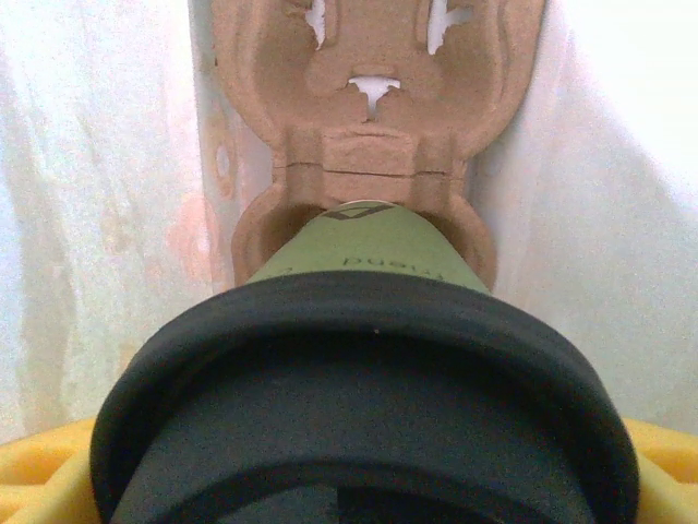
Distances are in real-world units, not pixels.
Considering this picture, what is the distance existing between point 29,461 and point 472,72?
0.497 feet

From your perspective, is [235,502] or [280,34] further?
[280,34]

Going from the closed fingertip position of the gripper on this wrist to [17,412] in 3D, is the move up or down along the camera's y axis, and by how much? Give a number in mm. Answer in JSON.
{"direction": "down", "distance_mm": 56}

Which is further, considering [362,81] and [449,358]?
[362,81]

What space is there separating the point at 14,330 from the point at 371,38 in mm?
252

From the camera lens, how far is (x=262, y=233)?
0.16 m

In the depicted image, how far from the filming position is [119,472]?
0.212 feet

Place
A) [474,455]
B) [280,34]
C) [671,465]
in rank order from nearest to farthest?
[474,455] → [671,465] → [280,34]

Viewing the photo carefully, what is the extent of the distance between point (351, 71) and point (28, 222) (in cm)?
18.5

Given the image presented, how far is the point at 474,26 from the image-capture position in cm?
13.5

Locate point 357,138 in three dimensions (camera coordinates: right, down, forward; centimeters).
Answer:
(0.2, -4.4, 14.7)

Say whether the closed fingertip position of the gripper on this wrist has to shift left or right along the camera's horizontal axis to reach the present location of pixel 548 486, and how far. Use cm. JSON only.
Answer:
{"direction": "right", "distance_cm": 2.2}

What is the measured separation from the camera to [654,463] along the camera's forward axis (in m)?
0.07

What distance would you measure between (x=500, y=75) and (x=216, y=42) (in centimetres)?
9.4

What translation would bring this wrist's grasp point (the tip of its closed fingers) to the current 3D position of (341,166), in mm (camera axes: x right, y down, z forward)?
(-4, -70, 58)

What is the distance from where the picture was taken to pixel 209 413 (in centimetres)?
5.3

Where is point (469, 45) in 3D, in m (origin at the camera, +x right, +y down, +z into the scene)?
(0.039, -0.072, 0.138)

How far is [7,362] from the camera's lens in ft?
0.83

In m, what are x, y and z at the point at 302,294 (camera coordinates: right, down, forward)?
(-0.006, 0.004, 0.055)

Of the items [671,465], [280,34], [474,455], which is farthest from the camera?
[280,34]

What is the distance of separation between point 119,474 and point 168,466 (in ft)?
0.07

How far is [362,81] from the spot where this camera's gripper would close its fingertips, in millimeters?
114

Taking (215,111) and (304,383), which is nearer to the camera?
(304,383)

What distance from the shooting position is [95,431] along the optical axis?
63 millimetres

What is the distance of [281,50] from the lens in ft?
0.46

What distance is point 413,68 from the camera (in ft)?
0.48
